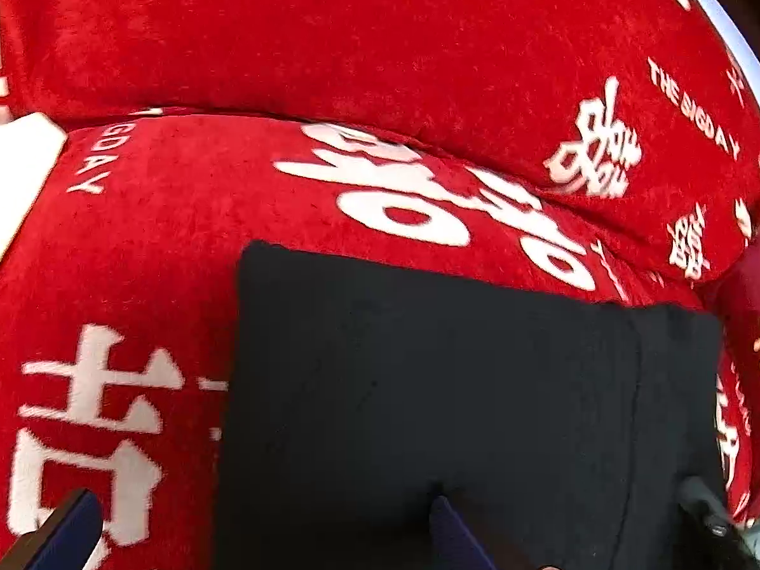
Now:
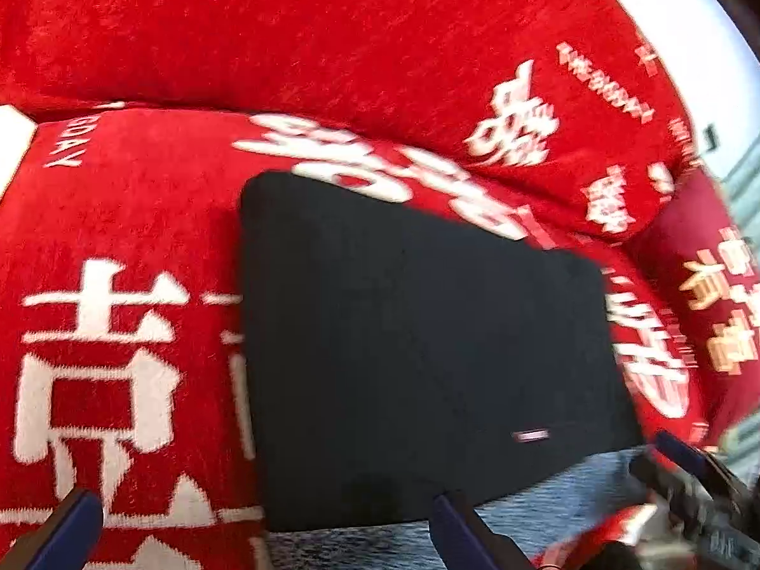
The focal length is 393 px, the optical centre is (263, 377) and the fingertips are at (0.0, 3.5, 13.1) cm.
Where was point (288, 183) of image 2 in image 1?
[286, 256]
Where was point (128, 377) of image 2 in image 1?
[111, 468]
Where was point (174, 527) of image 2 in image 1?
out of view
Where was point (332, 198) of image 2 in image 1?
[340, 272]
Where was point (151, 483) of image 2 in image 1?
out of view
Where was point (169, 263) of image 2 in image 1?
[168, 336]
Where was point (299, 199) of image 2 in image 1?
[300, 274]
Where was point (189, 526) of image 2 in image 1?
out of view
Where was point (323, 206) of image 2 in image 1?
[328, 281]
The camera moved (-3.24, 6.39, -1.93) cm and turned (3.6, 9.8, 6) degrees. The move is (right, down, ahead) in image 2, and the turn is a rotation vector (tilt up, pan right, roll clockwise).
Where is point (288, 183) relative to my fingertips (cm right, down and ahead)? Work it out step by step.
Match in image 1: (286, 256)
Lens distortion: too large to triangulate
Estimated depth ≈ 18.3 cm
Right of the camera ≈ 1.3 cm
Down from the camera ≈ -9.9 cm
From the fingertips = (right, down, depth) - fingertips = (1.3, -9.9, 18.3) - (0.0, 3.5, 13.1) = (1.3, -13.4, 5.2) cm
Between the fingers? no
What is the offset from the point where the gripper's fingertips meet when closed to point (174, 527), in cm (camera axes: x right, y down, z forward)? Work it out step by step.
Match in image 1: out of view, so can't triangulate
Estimated depth ≈ 15.7 cm
Right of the camera ≈ -3.8 cm
Down from the camera ≈ 6.5 cm
From the fingertips = (right, down, depth) - fingertips = (-3.8, 6.5, 15.7) - (0.0, 3.5, 13.1) = (-3.8, 3.0, 2.6) cm
Between the fingers? no
